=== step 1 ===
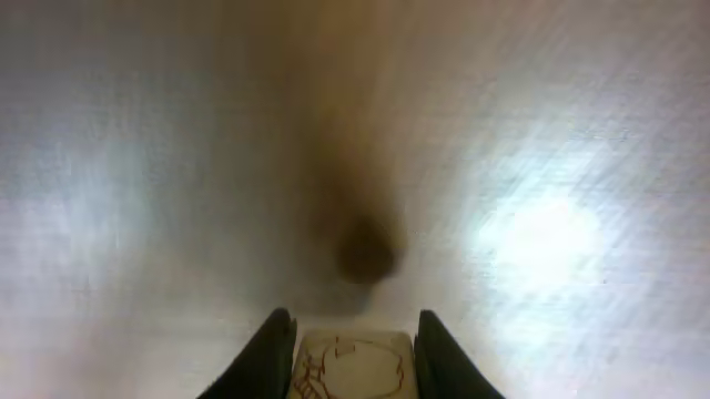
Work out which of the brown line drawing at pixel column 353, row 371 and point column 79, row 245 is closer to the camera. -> brown line drawing at pixel column 353, row 371
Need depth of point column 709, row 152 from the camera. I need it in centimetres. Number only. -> 7.9
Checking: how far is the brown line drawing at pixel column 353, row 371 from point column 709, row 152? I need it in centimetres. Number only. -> 9.4
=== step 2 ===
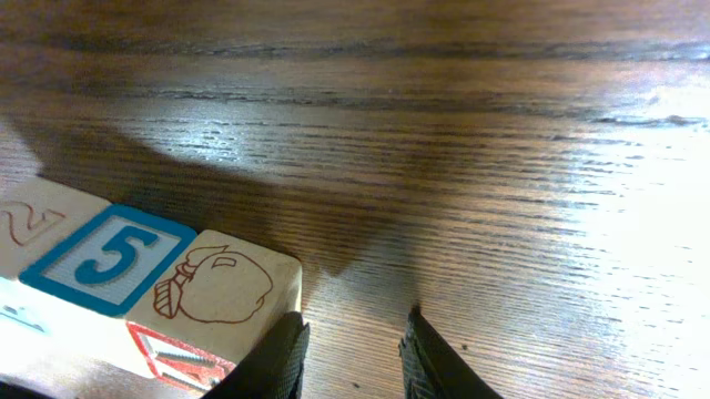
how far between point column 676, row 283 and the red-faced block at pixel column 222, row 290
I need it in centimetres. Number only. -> 9.4
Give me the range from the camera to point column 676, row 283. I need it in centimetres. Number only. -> 6.5
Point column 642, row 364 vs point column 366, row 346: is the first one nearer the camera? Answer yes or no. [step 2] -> yes
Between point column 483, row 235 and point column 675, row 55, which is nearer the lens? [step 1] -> point column 675, row 55
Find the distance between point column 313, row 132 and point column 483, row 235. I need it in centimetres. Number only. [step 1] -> 5.2
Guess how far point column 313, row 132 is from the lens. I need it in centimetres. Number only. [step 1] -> 8.1
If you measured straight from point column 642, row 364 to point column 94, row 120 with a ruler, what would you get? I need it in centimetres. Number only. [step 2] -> 14.2
